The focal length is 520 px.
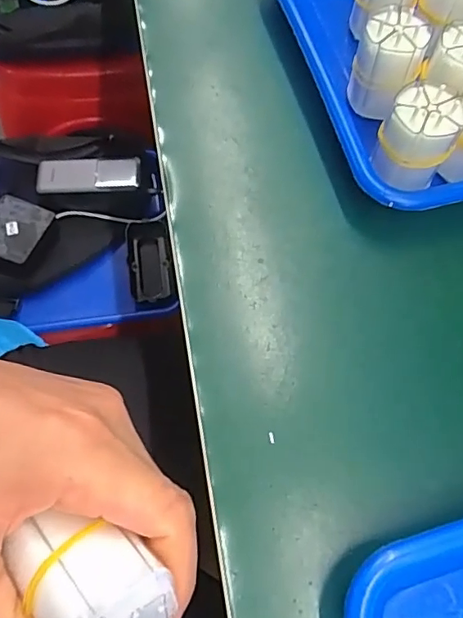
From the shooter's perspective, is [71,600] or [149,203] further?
[149,203]

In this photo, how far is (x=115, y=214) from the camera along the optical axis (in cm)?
67.5

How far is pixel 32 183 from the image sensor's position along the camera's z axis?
667 millimetres

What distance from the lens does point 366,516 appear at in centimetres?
25.0

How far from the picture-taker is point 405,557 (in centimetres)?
22.1

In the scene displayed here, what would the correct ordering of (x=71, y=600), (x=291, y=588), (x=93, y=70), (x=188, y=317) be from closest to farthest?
1. (x=71, y=600)
2. (x=291, y=588)
3. (x=188, y=317)
4. (x=93, y=70)

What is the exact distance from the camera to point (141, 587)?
0.164 m

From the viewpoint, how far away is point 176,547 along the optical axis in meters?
0.180

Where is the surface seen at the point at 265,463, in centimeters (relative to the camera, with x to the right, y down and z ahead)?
(1.6, 7.3, 25.6)

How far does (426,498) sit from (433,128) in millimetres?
185

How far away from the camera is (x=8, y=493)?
16.5cm

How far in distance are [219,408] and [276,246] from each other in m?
0.099

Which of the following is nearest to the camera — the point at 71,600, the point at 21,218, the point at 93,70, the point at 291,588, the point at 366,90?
the point at 71,600

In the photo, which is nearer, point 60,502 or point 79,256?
point 60,502

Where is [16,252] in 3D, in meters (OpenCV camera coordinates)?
(-0.252, -0.068, 0.611)

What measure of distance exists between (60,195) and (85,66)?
192mm

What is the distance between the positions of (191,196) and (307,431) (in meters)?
0.151

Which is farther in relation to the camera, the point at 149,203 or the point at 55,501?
the point at 149,203

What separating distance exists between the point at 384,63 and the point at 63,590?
295 millimetres

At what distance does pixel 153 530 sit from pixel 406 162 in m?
0.223

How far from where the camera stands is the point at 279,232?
306 mm

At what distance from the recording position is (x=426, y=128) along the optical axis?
0.262 metres

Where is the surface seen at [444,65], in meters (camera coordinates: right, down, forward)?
(0.121, -0.139, 0.286)
